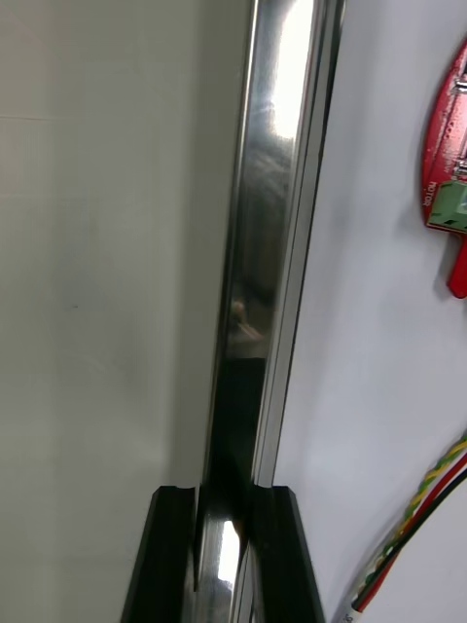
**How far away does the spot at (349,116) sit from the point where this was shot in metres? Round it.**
Estimated at 0.09 m.

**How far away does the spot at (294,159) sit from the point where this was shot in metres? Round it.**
Estimated at 0.07 m.

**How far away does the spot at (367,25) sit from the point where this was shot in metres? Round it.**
Estimated at 0.09 m.

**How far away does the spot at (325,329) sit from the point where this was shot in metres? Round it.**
Estimated at 0.11 m.

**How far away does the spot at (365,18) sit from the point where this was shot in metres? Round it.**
Estimated at 0.09 m.

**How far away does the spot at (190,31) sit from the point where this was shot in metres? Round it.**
Estimated at 0.09 m.

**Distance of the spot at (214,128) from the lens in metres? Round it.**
Around 0.09 m.

